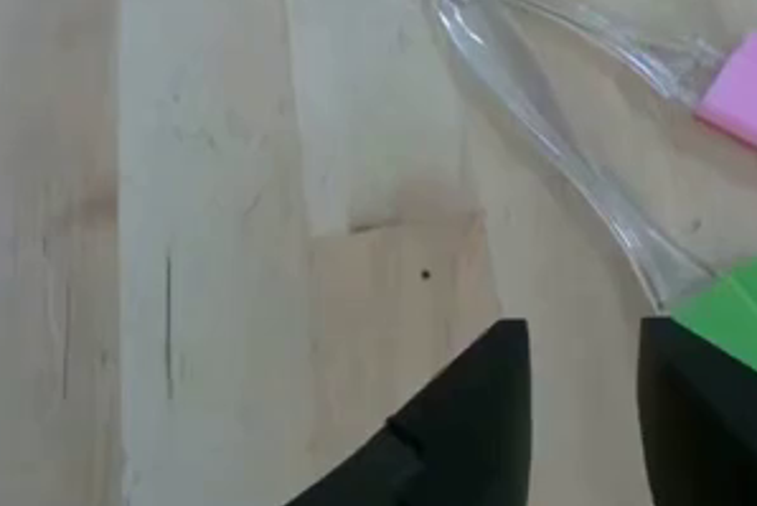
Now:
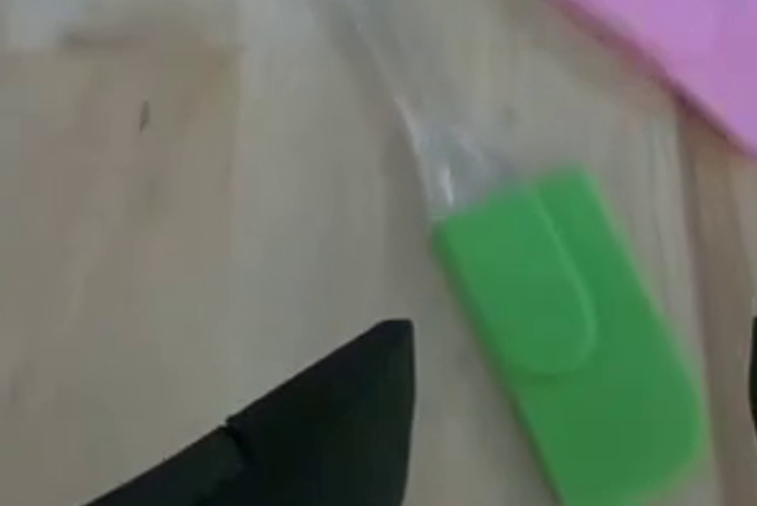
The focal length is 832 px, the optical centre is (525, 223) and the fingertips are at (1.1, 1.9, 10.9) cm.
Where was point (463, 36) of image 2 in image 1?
[644, 167]
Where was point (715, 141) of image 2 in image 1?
out of view
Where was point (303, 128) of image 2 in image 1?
[545, 263]
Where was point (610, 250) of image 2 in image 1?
out of view
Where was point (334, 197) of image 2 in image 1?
[582, 312]
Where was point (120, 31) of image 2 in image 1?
[391, 213]
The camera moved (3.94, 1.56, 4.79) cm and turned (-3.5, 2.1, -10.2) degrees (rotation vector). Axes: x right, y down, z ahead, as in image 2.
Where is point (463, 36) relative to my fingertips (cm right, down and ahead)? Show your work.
In image 1: (644, 167)
Lens distortion: small
Without the rotation = (644, 167) rotated by (3.5, -2.1, 10.2) degrees = (626, 136)
Disparity in x = 626 − 463 = 163 px
Pixels from centre = 626 − 525 = 101 px
Depth = (focal length × move right − pixels from centre × move ahead) ÷ disparity = (832 × 3.94 − 101 × 4.79) ÷ 163 = (3278.08 − 483.79) ÷ 163 = 2794.29 ÷ 163 = 17.1 cm
Right of the camera = (x − centre x) × depth ÷ focal length = (463 − 525) × 17.1 ÷ 832 = -1.3 cm
Down from the camera = (y − centre y) × depth ÷ focal length = (36 − 223) × 17.1 ÷ 832 = -3.8 cm
Offset = (right, down, depth) − fingertips = (-1.3, -3.8, 17.1) − (1.1, 1.9, 10.9) = (-2.4, -5.7, 6.2) cm
Would the fingertips close on that exact spot? no
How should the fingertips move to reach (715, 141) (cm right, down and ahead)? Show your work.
In image 1: out of view, so can't triangulate
Estimated depth ≈ 17.3 cm
Right of the camera = (x − centre x) × depth ÷ focal length = (715 − 525) × 17.3 ÷ 832 = 4.0 cm
Down from the camera = (y − centre y) × depth ÷ focal length = (141 − 223) × 17.3 ÷ 832 = -1.7 cm
Offset = (right, down, depth) − fingertips = (4.0, -1.7, 17.3) − (1.1, 1.9, 10.9) = (2.9, -3.6, 6.4) cm
Would the fingertips close on that exact spot? no
